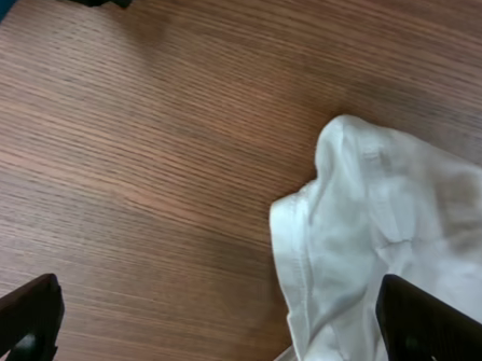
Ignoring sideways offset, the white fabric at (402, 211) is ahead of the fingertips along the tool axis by 0.07 m.
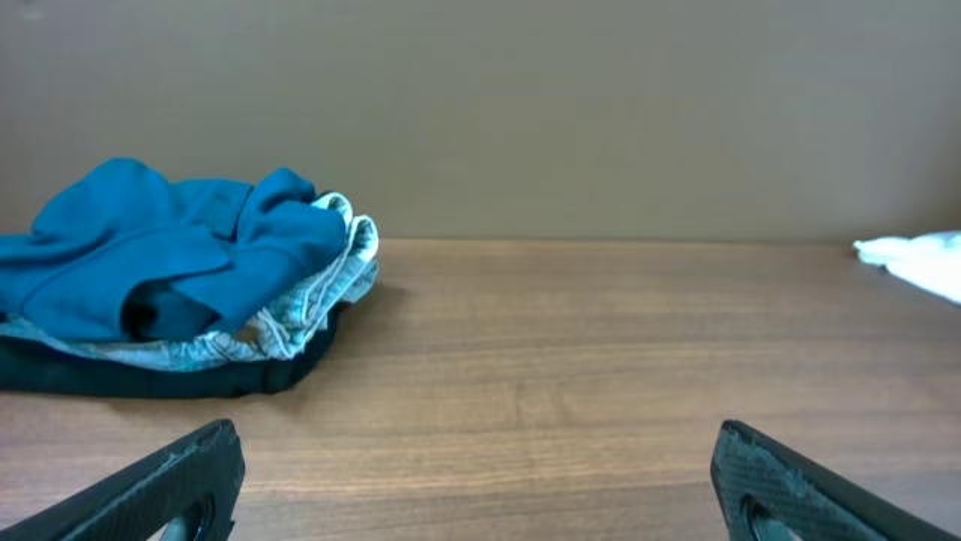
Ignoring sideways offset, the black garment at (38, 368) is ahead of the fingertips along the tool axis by 0.21 m.
